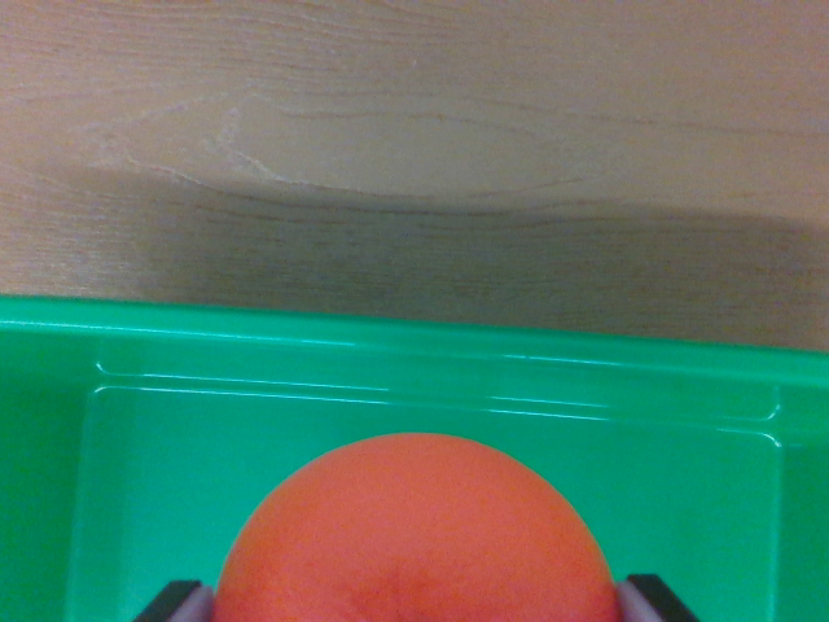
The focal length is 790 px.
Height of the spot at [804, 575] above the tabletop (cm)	2.3
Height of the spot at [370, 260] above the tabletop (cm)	0.0
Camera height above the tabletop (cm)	40.1
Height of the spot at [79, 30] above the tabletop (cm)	0.0
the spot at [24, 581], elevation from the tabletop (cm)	4.0
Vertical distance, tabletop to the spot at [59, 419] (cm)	2.4
